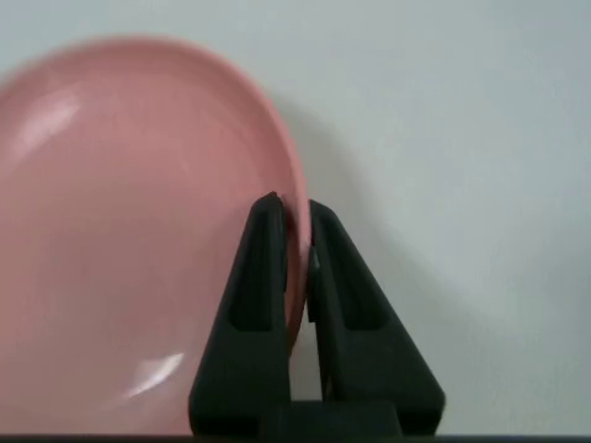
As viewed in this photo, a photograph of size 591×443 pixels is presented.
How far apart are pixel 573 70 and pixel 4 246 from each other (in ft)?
0.780

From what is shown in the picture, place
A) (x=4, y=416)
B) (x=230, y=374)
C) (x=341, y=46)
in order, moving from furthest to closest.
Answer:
(x=341, y=46) > (x=4, y=416) > (x=230, y=374)

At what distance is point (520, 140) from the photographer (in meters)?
0.159

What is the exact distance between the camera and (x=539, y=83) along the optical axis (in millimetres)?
169

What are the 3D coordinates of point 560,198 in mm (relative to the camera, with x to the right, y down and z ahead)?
(93, -8, 149)

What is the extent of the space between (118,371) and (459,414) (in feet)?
0.372

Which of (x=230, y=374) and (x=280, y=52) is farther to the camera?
(x=280, y=52)

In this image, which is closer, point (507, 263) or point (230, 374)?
point (230, 374)

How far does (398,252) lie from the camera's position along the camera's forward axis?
0.474 feet

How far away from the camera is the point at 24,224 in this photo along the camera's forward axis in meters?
0.152

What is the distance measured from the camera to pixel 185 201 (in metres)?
0.149

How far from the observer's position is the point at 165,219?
0.149 metres

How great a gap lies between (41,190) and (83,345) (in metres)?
0.064

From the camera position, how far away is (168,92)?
154mm

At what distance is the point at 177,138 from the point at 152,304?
0.063 meters

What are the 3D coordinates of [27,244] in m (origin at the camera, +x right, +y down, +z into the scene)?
(-0.105, 0.009, 0.151)

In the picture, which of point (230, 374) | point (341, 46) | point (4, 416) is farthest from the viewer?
point (341, 46)

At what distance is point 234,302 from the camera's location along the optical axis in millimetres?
87

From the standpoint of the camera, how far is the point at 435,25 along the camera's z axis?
7.25 inches

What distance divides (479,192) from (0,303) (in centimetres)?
18.4

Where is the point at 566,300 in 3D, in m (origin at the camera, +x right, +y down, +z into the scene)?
(0.086, 0.025, 0.135)

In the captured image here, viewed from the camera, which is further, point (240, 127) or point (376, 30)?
point (376, 30)

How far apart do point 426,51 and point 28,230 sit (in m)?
0.181
